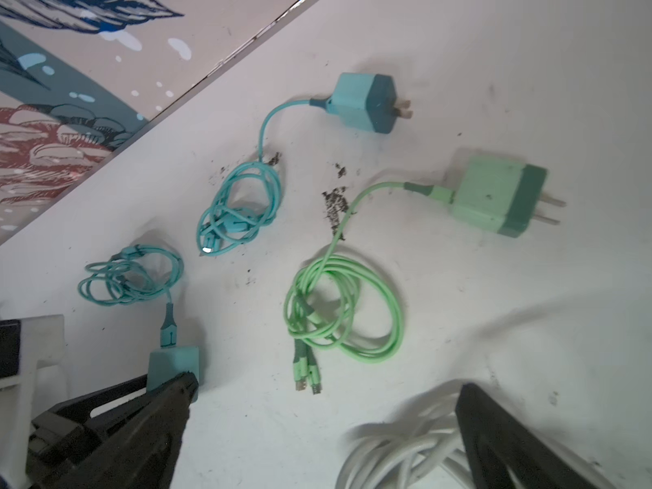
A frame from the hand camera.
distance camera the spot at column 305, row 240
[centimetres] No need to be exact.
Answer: around 25 cm
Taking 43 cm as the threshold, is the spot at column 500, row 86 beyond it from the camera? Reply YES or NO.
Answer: NO
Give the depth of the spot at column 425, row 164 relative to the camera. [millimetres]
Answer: around 224 mm
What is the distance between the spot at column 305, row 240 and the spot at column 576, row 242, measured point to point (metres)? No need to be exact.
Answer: around 0.20 m
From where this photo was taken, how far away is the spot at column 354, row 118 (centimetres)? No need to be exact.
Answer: around 23 cm
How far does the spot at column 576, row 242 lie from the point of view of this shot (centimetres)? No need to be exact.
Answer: around 18 cm
